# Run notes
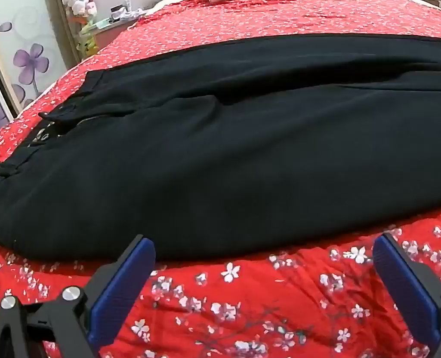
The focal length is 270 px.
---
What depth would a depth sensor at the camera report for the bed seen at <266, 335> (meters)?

0.103 meters

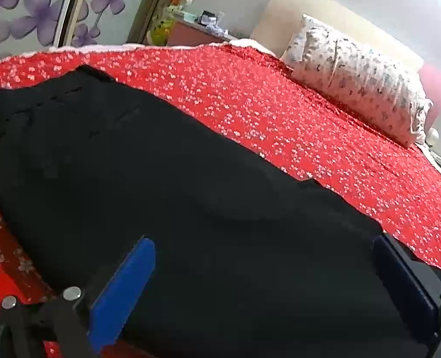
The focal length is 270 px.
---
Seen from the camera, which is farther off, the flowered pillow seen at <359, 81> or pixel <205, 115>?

the flowered pillow seen at <359, 81>

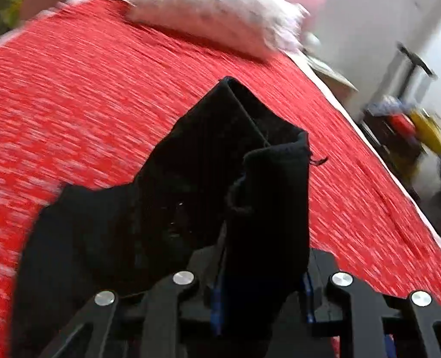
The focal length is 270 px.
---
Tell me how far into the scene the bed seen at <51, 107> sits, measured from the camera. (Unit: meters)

0.426 meters

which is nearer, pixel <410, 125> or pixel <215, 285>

pixel <215, 285>

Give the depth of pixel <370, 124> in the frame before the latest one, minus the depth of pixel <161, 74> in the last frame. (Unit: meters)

0.369 meters

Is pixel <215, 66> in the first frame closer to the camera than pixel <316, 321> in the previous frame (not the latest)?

no

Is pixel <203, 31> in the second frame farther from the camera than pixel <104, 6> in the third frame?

yes

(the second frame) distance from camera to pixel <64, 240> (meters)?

0.118 meters

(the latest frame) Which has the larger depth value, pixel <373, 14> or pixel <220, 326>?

pixel <373, 14>

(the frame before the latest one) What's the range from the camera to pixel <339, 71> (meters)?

1.015 meters

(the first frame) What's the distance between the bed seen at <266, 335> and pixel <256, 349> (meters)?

0.008 meters

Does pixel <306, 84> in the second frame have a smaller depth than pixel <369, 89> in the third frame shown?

yes

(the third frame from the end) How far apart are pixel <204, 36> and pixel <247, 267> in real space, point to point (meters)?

0.574 meters

